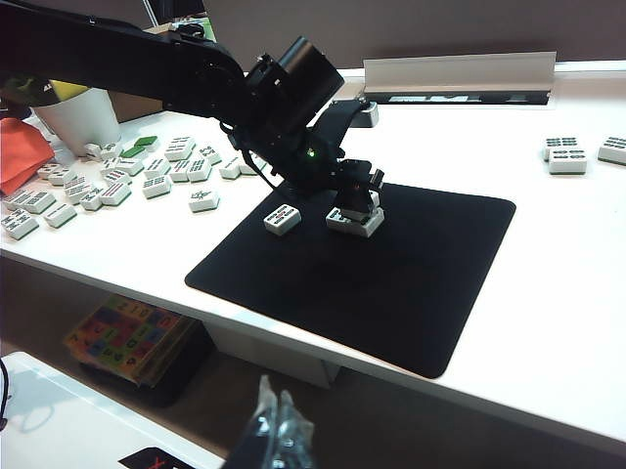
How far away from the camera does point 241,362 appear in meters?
1.378

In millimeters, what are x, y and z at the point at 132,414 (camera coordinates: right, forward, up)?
(-196, 470, -191)

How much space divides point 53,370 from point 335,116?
0.456 meters

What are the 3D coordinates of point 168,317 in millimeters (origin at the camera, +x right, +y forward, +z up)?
(-454, 1349, -254)

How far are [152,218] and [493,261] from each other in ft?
1.766

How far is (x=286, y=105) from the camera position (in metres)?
0.419

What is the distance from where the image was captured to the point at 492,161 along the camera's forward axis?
668 millimetres

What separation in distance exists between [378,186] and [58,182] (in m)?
0.768

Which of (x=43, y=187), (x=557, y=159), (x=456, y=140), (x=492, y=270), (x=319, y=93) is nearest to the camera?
(x=319, y=93)

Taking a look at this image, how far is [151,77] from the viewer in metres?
0.372

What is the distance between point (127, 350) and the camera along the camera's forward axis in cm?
128.5

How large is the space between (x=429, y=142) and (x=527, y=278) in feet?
1.105

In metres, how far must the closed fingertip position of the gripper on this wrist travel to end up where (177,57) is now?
0.346

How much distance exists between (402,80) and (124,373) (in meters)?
1.040

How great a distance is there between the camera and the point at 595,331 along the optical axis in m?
0.423

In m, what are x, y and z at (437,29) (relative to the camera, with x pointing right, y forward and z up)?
(0.236, 0.886, 0.403)

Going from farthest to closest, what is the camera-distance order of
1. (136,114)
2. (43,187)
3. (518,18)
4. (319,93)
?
1. (136,114)
2. (43,187)
3. (518,18)
4. (319,93)

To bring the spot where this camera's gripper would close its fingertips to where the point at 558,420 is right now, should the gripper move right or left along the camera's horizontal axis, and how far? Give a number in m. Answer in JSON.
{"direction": "right", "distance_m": 0.207}

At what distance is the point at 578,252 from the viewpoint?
0.500 m

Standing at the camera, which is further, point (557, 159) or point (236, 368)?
point (236, 368)

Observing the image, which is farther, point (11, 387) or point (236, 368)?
point (236, 368)

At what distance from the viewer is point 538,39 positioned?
81.7 cm

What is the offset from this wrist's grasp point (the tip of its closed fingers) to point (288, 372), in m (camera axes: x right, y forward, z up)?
(-0.080, 1.199, -0.370)

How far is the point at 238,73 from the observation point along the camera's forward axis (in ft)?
1.299

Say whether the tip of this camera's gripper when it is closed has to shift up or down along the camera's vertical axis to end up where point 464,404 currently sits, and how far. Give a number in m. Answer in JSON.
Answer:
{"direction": "down", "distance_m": 0.121}

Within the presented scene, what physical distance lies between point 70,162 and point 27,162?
83mm

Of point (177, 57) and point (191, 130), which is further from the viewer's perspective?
point (191, 130)
